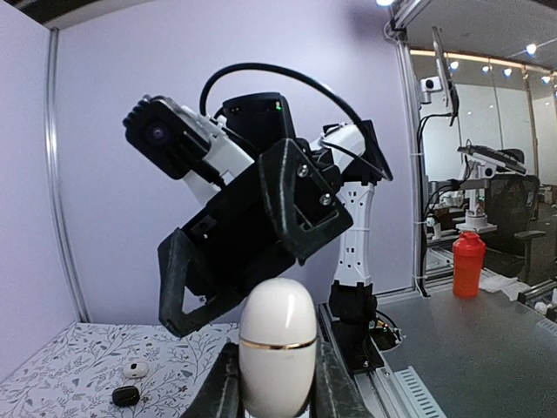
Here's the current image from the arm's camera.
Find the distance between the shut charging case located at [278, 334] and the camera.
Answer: ~6.9cm
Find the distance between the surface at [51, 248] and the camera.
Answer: ~69.0cm
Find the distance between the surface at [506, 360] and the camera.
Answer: ~37.9cm
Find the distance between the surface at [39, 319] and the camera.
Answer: ~58.0cm
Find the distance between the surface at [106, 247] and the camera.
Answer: ~75.3cm
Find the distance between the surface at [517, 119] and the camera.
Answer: ~225.9cm
